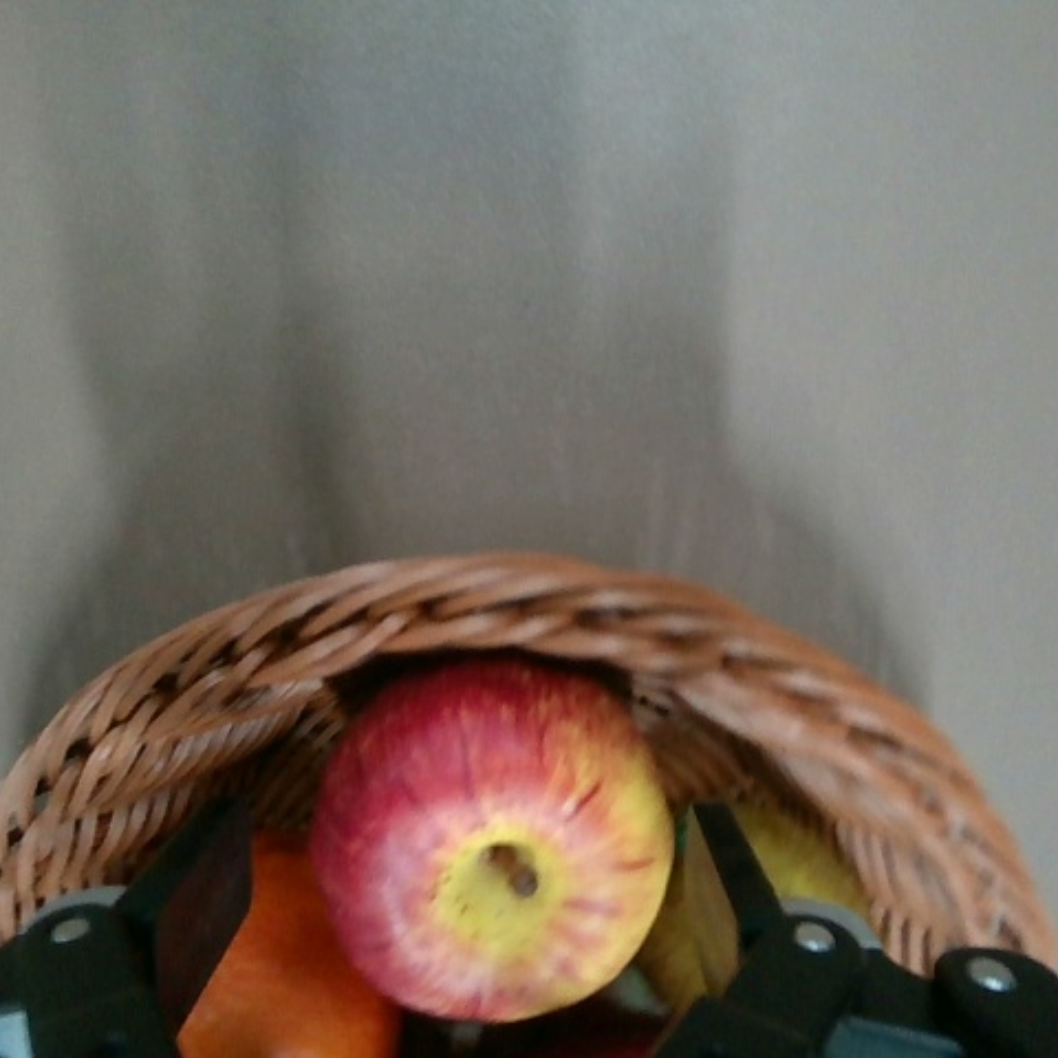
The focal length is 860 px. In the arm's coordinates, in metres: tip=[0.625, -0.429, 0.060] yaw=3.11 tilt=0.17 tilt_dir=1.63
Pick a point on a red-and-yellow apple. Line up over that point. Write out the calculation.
Red-and-yellow apple: at (490, 834)
Going straight down, the gripper lands at: (469, 861)
Offset right in the image ~ 0.005 m
Offset up in the image ~ 0.012 m
Image right, in the arm's axes = (cos(yaw), sin(yaw)) = (cos(3.11), sin(3.11)) = (-1.000, 0.032)
Image up, in the arm's axes = (-sin(yaw), cos(yaw)) = (-0.032, -1.000)
Move = offset right * image right + offset up * image up = 0.005 * (-1.000, 0.032) + 0.012 * (-0.032, -1.000) = (-0.005, -0.012) m
Target = tip + move = (0.625, -0.429) + (-0.005, -0.012) = (0.620, -0.441) m
Distance to move = sqrt((-0.005)**2 + (-0.012)**2) = 0.013 m
Lined up before the move (within 0.02 m)? 0.013 < 0.02, so yes
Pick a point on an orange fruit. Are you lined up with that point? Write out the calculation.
Orange fruit: at (263, 995)
Going straight down, the gripper lands at: (469, 861)
Offset right in the image ~ -0.040 m
Offset up in the image ~ -0.025 m
Image right, in the arm's axes = (cos(yaw), sin(yaw)) = (cos(3.11), sin(3.11)) = (-1.000, 0.032)
Image up, in the arm's axes = (-sin(yaw), cos(yaw)) = (-0.032, -1.000)
Move = offset right * image right + offset up * image up = -0.040 * (-1.000, 0.032) + (-0.025) * (-0.032, -1.000) = (0.041, 0.024) m
Target = tip + move = (0.625, -0.429) + (0.041, 0.024) = (0.666, -0.405) m
Distance to move = sqrt(0.041**2 + 0.024**2) = 0.048 m
Lined up (within 0.02 m)? 0.048 >= 0.02, so no
